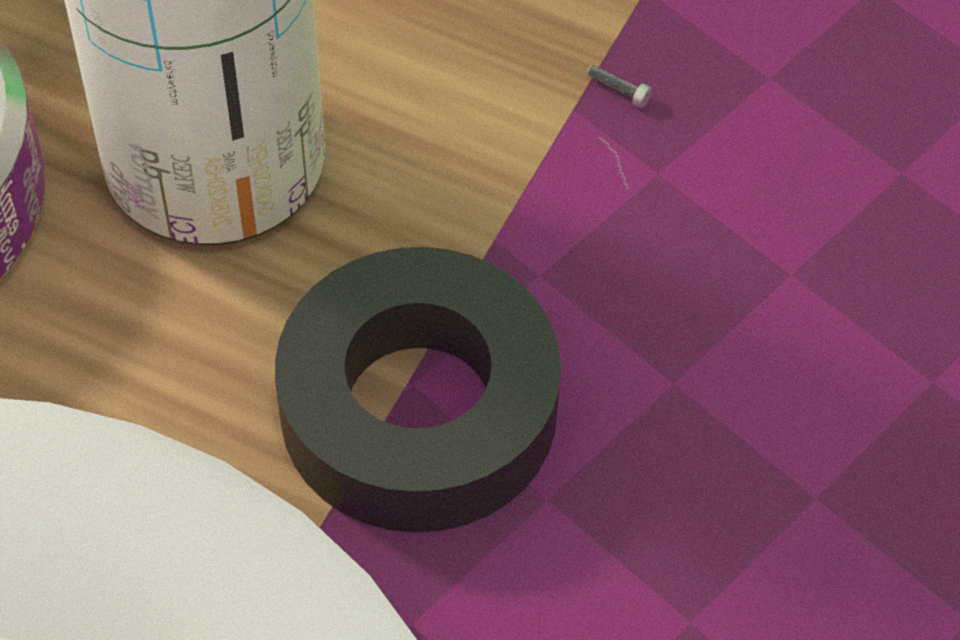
The distance between the lens and the bolt at (622,86) is 52.7 centimeters.
The range from the camera to pixel (200,150) is 46.9 centimeters.
From the camera's viewpoint, the closer of pixel (94,601) and pixel (473,173) is pixel (94,601).
Pixel (354,589) has a depth from the camera of 44.2 centimeters.
From the viewpoint of this photo, pixel (630,236) is 50.8 centimeters away.
Judging by eye, pixel (75,619) is 44.5 centimeters from the camera.
The estimated depth of pixel (838,556) from the camera is 46.3 centimeters.
